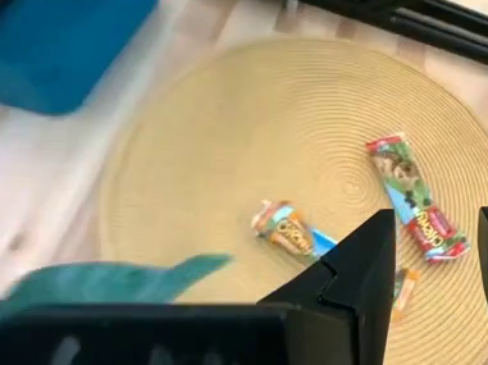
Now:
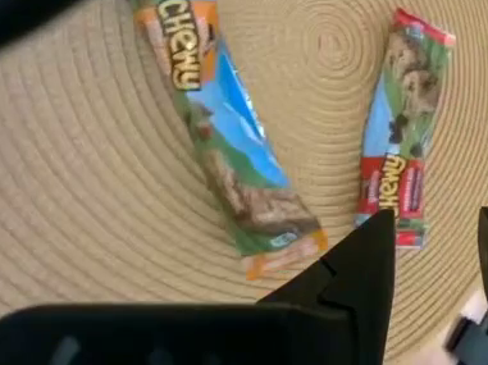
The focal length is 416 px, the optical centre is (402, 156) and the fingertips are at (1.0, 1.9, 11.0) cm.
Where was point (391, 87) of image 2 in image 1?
[392, 183]
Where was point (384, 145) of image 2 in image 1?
[410, 212]
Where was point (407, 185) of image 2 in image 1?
[436, 221]
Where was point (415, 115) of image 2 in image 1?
[413, 187]
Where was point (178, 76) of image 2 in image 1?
[303, 250]
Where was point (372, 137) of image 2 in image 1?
[402, 213]
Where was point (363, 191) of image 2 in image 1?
[418, 241]
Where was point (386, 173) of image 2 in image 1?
[421, 224]
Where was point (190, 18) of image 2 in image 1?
[291, 224]
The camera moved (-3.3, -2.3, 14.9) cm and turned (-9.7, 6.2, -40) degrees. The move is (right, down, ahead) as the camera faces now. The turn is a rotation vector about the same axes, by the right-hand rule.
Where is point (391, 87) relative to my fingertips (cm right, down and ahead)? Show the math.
In image 1: (392, 183)
Lens distortion: small
Corrected for the turn = (392, 183) rotated by (9.7, -6.2, 40) degrees = (359, 90)
Disparity in x = 359 - 391 = -32 px
Pixels from centre = 359 - 402 = -43 px
Depth = (focal length * move right - pixels from centre * move ahead) / disparity = (416 * (-3.3) - (-43) * 14.9) / (-32) = (-1372.8 - (-640.7)) / (-32) = -732.1 / (-32) = 22.9 cm
Right of the camera = (x - centre x) * depth / focal length = (391 - 402) * 22.9 / 416 = -0.6 cm
Down from the camera = (y - centre y) * depth / focal length = (87 - 156) * 22.9 / 416 = -3.8 cm
Offset = (right, down, depth) - fingertips = (-0.6, -3.8, 22.9) - (1.0, 1.9, 11.0) = (-1.6, -5.7, 11.9) cm
Between the fingers? no
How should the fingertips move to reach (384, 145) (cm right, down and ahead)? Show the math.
In image 1: (410, 212)
Lens distortion: small
Corrected for the turn = (410, 212) rotated by (9.7, -6.2, 40) degrees = (354, 124)
Disparity in x = 354 - 384 = -30 px
Pixels from centre = 354 - 402 = -48 px
Depth = (focal length * move right - pixels from centre * move ahead) / disparity = (416 * (-3.3) - (-48) * 14.9) / (-30) = (-1372.8 - (-715.2)) / (-30) = -657.6 / (-30) = 21.9 cm
Right of the camera = (x - centre x) * depth / focal length = (384 - 402) * 21.9 / 416 = -0.9 cm
Down from the camera = (y - centre y) * depth / focal length = (145 - 156) * 21.9 / 416 = -0.6 cm
Offset = (right, down, depth) - fingertips = (-0.9, -0.6, 21.9) - (1.0, 1.9, 11.0) = (-1.9, -2.5, 10.9) cm
Between the fingers? no
